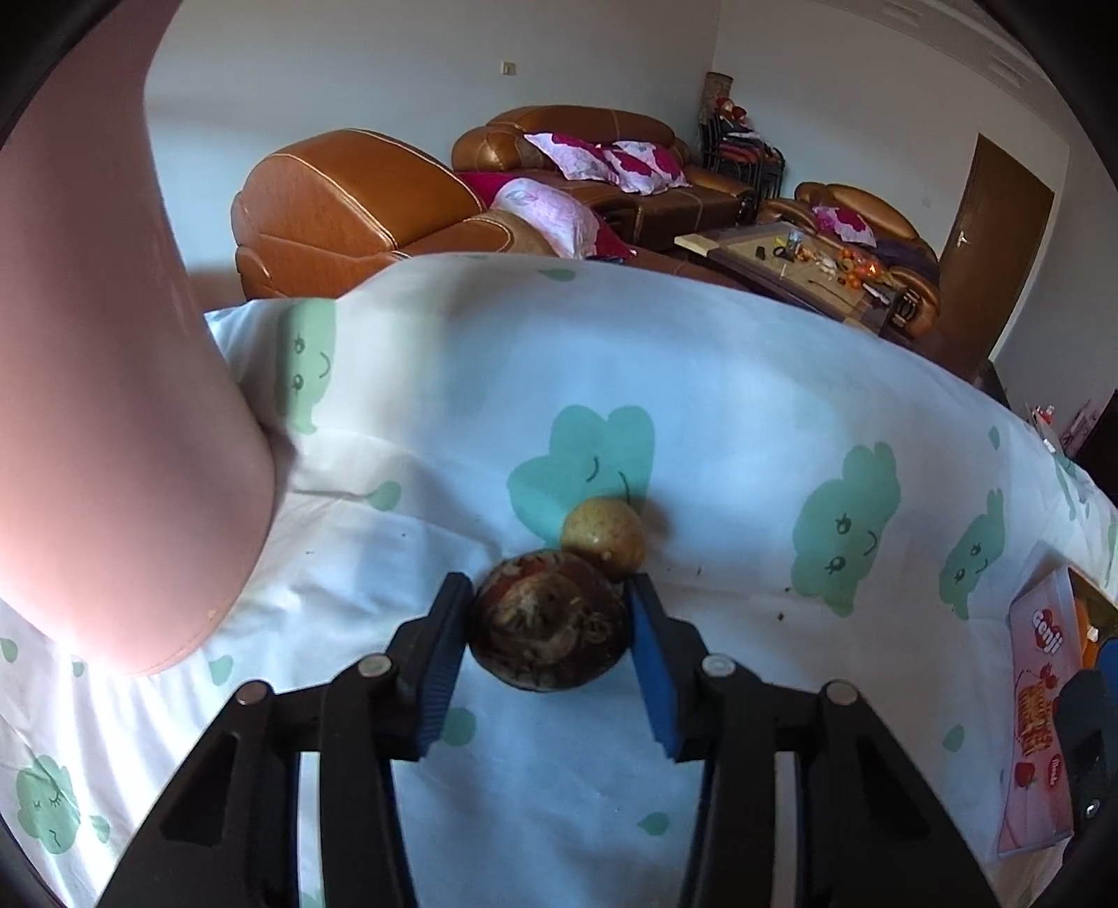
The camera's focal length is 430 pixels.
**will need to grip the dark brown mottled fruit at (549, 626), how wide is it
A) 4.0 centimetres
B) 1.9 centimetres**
A

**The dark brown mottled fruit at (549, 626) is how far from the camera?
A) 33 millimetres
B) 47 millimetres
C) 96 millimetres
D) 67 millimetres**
C

